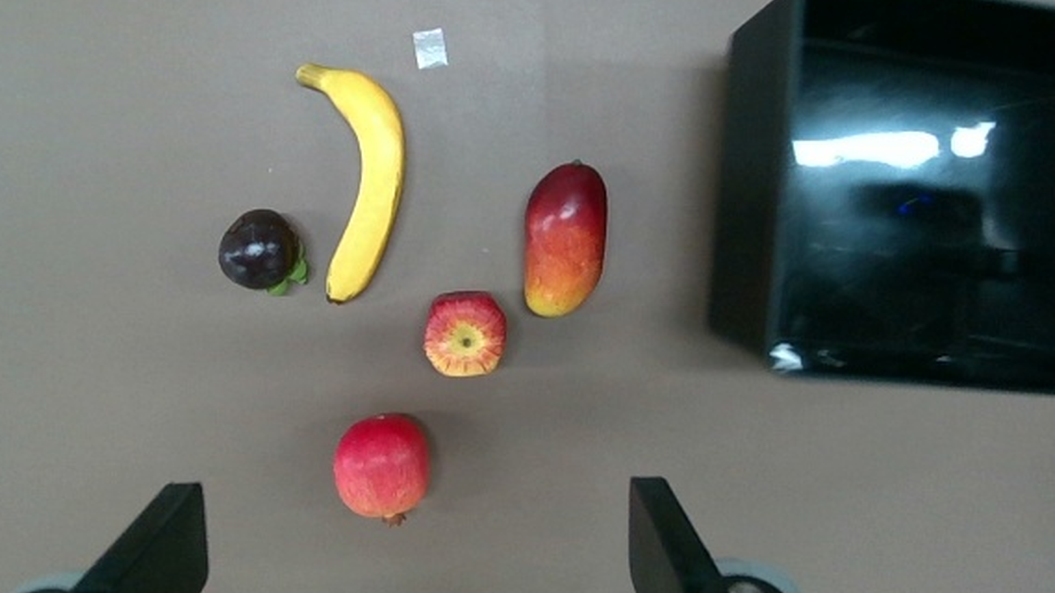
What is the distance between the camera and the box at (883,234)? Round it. 23 inches
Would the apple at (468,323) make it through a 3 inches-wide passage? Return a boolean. True
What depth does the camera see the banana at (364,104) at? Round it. 22 inches
